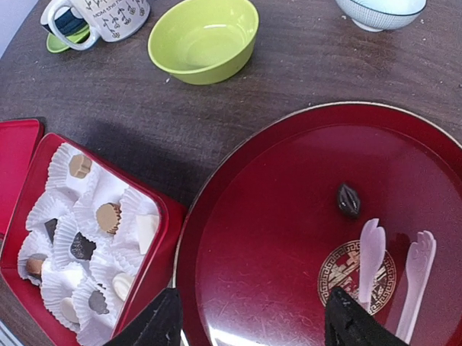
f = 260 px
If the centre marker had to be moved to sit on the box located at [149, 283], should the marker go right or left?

left

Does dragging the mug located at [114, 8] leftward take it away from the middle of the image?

yes

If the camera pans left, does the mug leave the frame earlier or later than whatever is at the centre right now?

later

